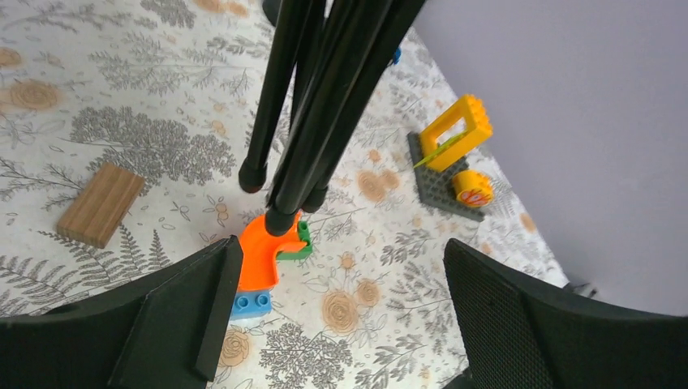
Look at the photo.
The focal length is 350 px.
From where the picture was taken, pixel 28,297 is about 21.2 cm away.
From the lens, pixel 295,329 is about 29.6 cm away.
The range from the camera to pixel 598,206 is 64.0 cm.
The difference in camera distance, pixel 209,208 minus pixel 285,179, is 13.9 cm.
In the comparison between pixel 217,359 and pixel 521,75, the closer to the camera is pixel 217,359.
